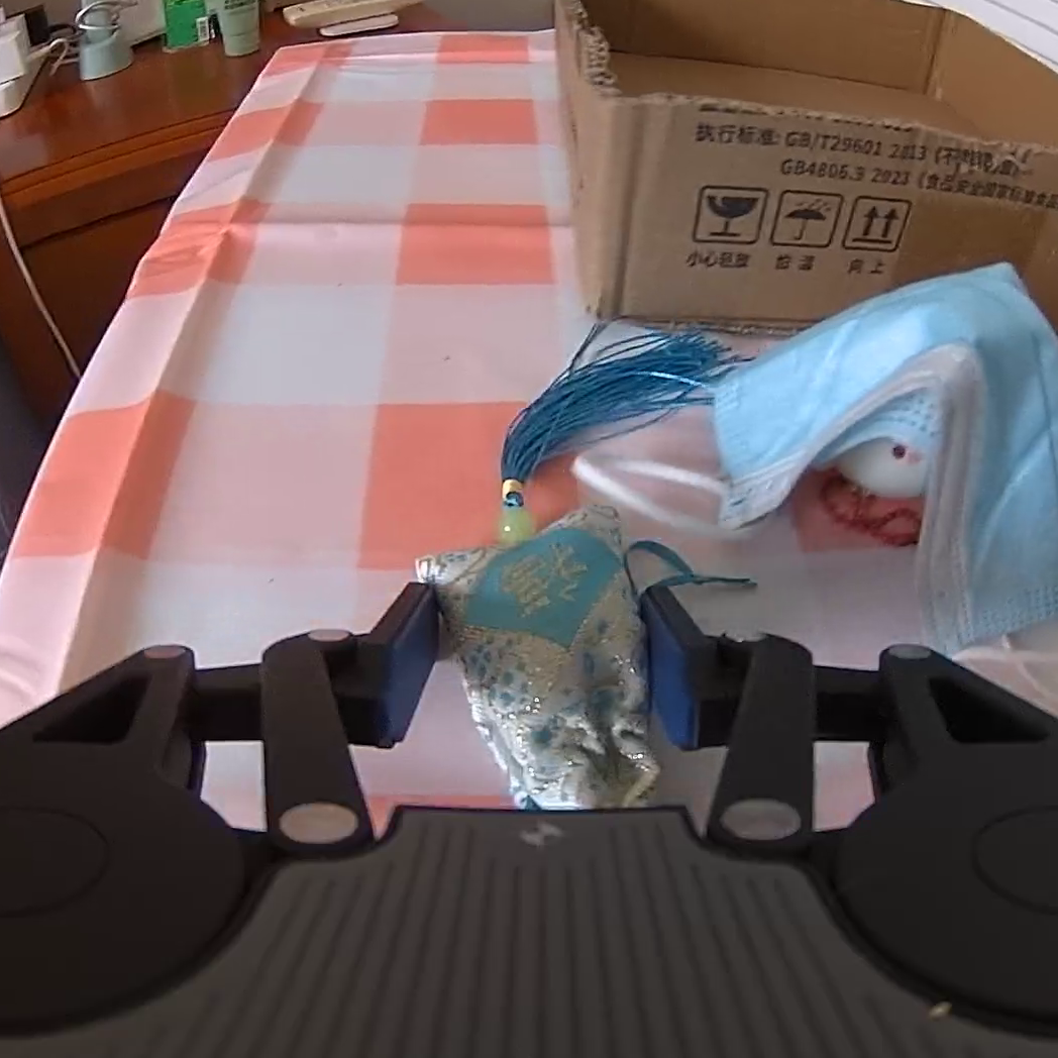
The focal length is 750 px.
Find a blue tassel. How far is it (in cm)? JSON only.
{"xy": [610, 393], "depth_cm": 21.1}
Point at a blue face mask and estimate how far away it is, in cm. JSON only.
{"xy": [943, 413], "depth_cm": 11.7}
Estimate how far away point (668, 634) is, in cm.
11.3
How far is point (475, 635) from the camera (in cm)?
12.9
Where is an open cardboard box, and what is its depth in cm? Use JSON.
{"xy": [852, 171], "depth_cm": 19.3}
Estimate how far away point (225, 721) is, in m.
0.087
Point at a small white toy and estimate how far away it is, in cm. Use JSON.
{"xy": [887, 463], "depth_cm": 17.5}
